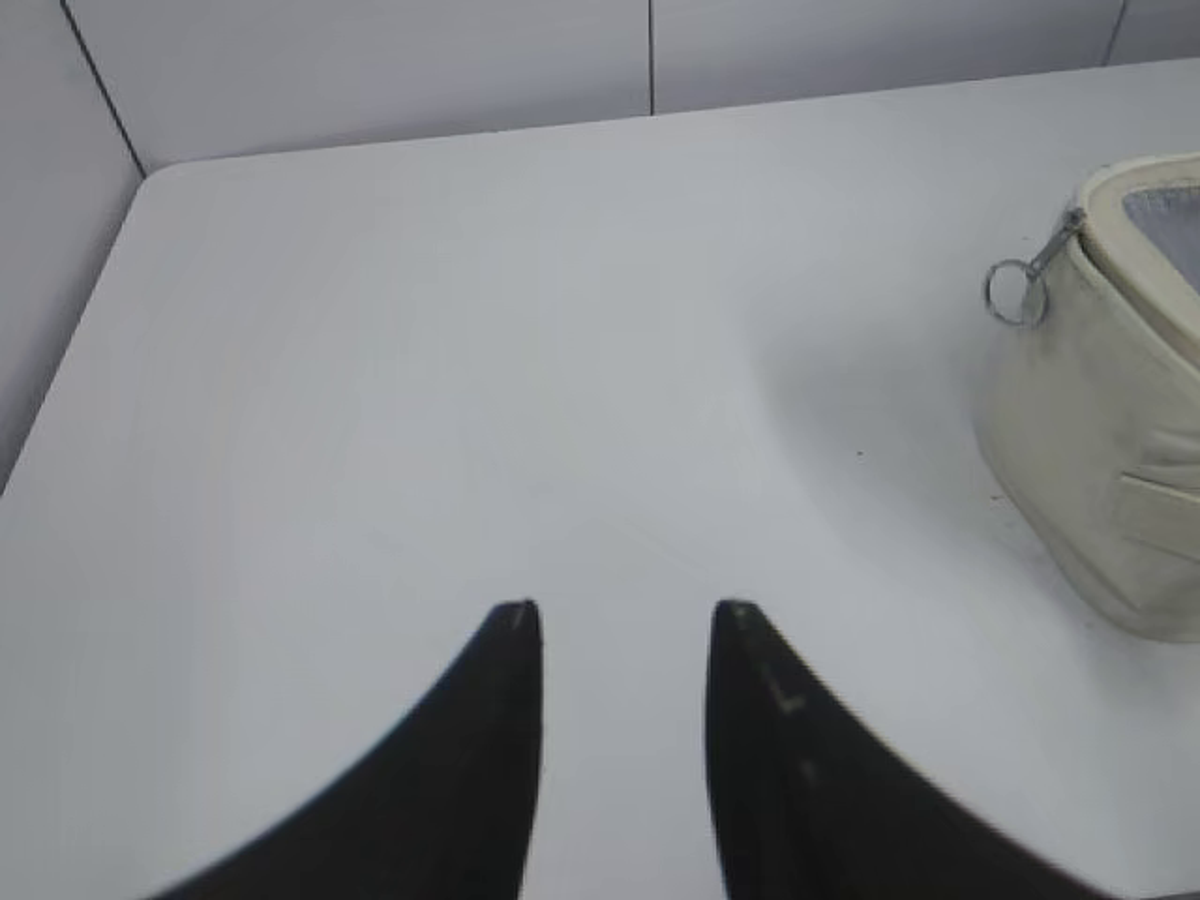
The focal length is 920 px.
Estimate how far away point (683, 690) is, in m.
0.38
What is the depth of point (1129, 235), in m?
0.35
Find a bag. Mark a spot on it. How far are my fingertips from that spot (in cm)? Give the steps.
Where the fingertips would meet: at (621, 691), depth ≈ 12.0 cm
Bag: at (1107, 432), depth ≈ 35.0 cm
Forward = object depth - fingertip depth = 35.0 - 12.0 = 23.0 cm
Right of the fingertips ≈ 18.8 cm
Down from the fingertips ≈ -3.1 cm
Straight-line distance = sqrt(forward^2 + right^2 + down^2) = sqrt(23.0^2 + 18.8^2 + (-3.1)^2) = 29.9 cm
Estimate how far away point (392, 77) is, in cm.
67.1
